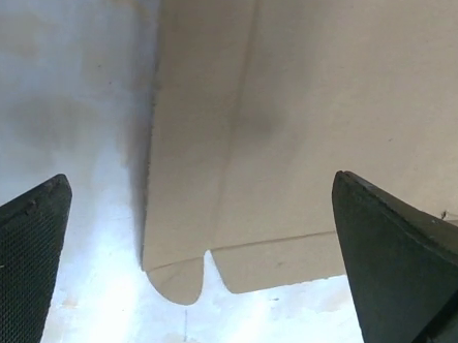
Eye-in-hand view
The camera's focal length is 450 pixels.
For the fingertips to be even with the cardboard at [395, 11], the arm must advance 0.065 m.
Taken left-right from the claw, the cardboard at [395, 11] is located 0.075 m right.
